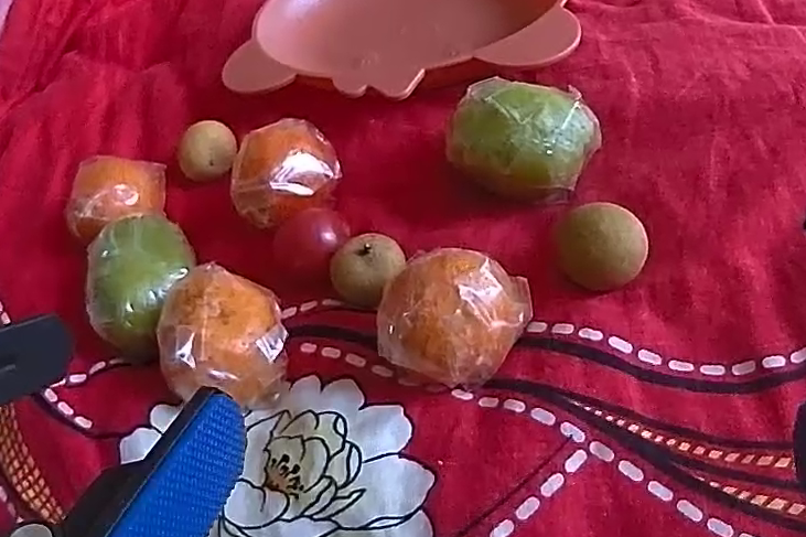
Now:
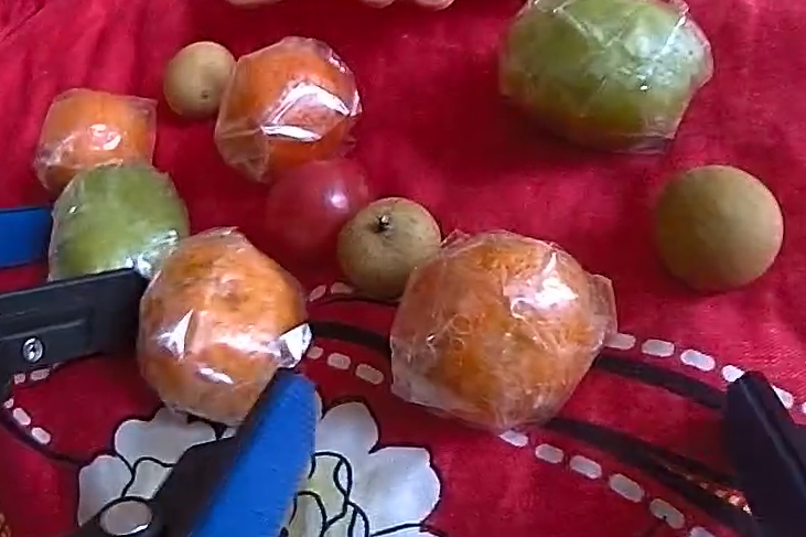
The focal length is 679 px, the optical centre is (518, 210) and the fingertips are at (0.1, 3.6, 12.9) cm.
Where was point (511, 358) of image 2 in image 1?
[460, 328]
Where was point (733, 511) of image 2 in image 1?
[620, 430]
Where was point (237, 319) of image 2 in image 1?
[229, 330]
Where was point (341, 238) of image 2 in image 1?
[332, 262]
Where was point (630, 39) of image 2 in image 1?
[539, 118]
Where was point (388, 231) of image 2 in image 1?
[370, 254]
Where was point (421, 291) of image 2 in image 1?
[397, 289]
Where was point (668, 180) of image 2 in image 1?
[568, 216]
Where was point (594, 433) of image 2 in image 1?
[520, 385]
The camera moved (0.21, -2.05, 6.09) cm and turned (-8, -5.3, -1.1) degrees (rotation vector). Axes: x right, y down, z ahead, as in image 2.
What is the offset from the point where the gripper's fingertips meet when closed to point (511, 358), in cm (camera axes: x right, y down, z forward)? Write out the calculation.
Same point in image 1: (460, 328)
Lens distortion: small
Without the rotation = (460, 328) rotated by (8, 5.3, 1.1) degrees = (522, 231)
Disparity in y = 231 - 358 = -127 px
Pixels from centre = 231 - 210 = 21 px
Depth = (focal length * move down - pixels from centre * move ahead) / disparity = (679 * (-2.05) - 21 * 6.09) / (-127) = (-1391.95 - 127.89) / (-127) = -1519.84 / (-127) = 12.0 cm
Right of the camera = (x - centre x) * depth / focal length = (511 - 518) * 12.0 / 679 = -0.1 cm
Down from the camera = (y - centre y) * depth / focal length = (358 - 210) * 12.0 / 679 = 2.6 cm
From the fingertips = (right, down, depth) - fingertips = (-0.1, 2.6, 12.0) - (0.1, 3.6, 12.9) = (-0.2, -1.0, -0.9) cm
Would the fingertips close on that exact spot? maybe
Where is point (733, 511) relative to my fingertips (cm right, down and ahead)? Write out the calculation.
Same point in image 1: (620, 430)
Lens distortion: too large to triangulate
Depth by eye ~ 10.9 cm
Right of the camera ~ 3.9 cm
Down from the camera ~ 5.4 cm
From the fingertips = (right, down, depth) - fingertips = (3.9, 5.4, 10.9) - (0.1, 3.6, 12.9) = (3.8, 1.8, -2.0) cm
Would the fingertips close on that exact spot? maybe
